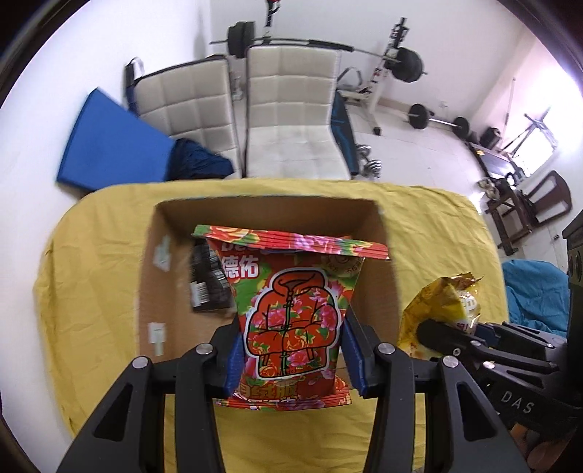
Question: Please report the distance between the lens and the spot at (131, 161). Roughly is fine. Spell it out.
Answer: fifty-three centimetres

Question: Who's closer to the camera, the spot at (474, 269) or the spot at (265, 238)?
Answer: the spot at (265, 238)

Question: Which one is more in the foreground, the spot at (425, 208) or the spot at (406, 105)?
Answer: the spot at (425, 208)

Question: Check which of the spot at (381, 108) and the spot at (192, 183) is farther from the camera.
Answer: the spot at (381, 108)

Question: I'd like to know the distance between the spot at (381, 108) and the spot at (406, 105). Roughly is fine. Spell it out.
Answer: thirty-four centimetres

